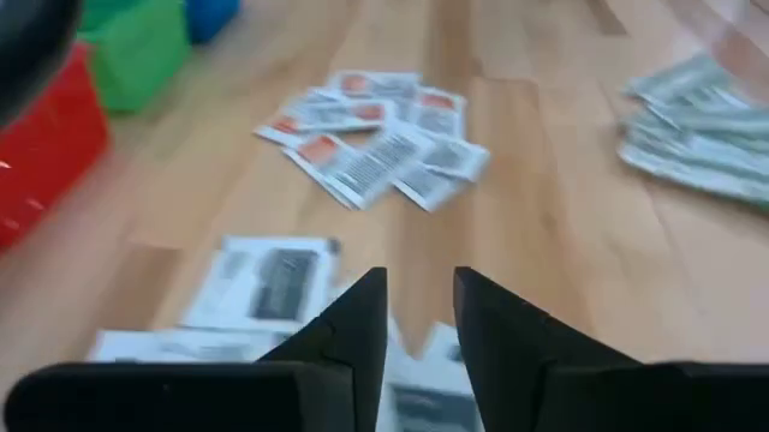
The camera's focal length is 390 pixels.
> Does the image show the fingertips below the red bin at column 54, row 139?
Yes.
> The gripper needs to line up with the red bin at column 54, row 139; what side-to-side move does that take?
Left 18.0 centimetres.
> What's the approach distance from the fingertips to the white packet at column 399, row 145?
Approx. 12.6 centimetres.
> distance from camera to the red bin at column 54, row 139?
Approx. 19.6 centimetres.
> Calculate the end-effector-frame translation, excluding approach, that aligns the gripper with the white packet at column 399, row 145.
Left 0.4 centimetres, then up 1.9 centimetres.
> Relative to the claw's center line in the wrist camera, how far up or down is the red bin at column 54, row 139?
Up 2.6 centimetres.
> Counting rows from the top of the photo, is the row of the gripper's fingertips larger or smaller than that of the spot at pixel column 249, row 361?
Smaller.
